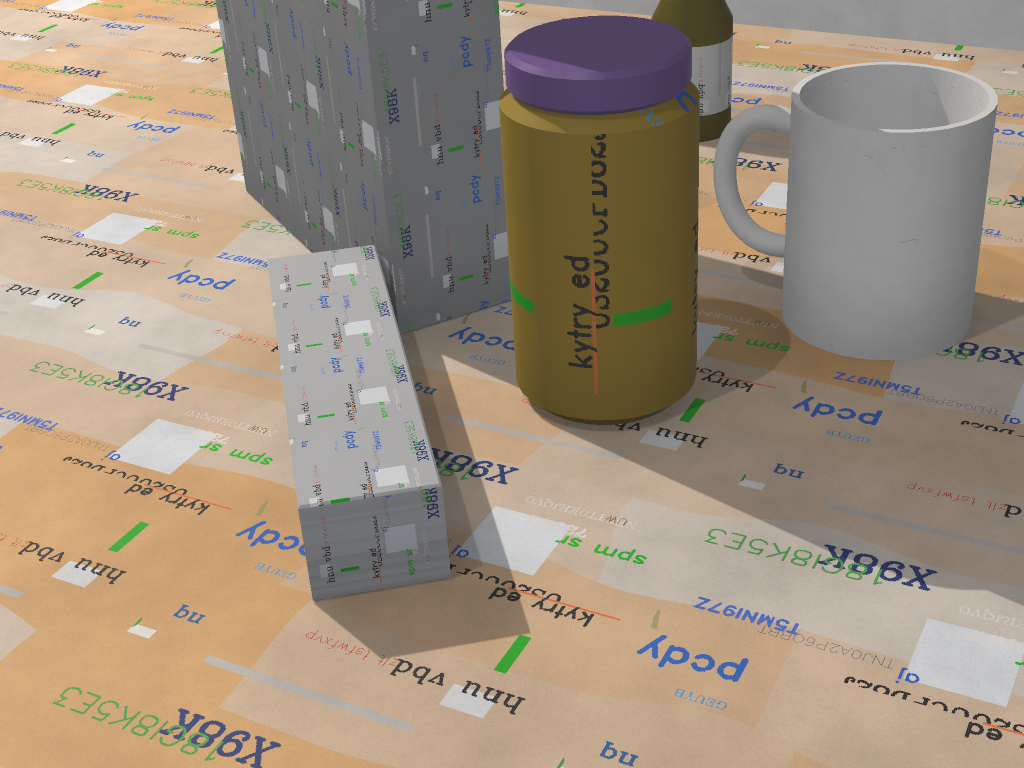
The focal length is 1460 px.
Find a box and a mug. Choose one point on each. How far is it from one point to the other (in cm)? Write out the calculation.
Box: pixel (355, 428), depth: about 49.6 cm
Mug: pixel (874, 205), depth: about 55.6 cm
Offset across the image: about 20.8 cm
Depth offset = 55.6 - 49.6 = 6.0 cm
Distance = sqrt(offset across the image^2 + depth offset^2) = sqrt(20.8^2 + 6.0^2) = 21.6 cm
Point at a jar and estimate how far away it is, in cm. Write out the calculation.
Pixel: (602, 215)
Opposite edges: (599, 16), (599, 424)
Apparent span = 424 - 16 = 408 px
True span: about 15.0 cm
Distance from the camera = focal length * true span / apparent span = 1460 * 15.0 / 408 = 53.7 cm
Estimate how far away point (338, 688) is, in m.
0.442
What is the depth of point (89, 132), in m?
0.861
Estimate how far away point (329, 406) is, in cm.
50.9
